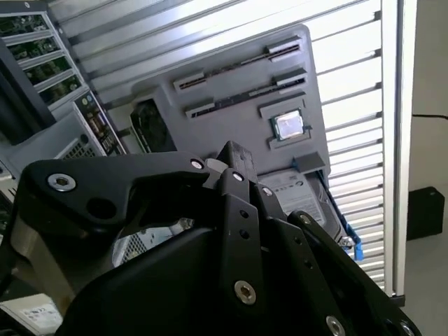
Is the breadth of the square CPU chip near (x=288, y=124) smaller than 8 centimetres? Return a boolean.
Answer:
True
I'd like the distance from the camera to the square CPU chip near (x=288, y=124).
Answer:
Approx. 34 centimetres.
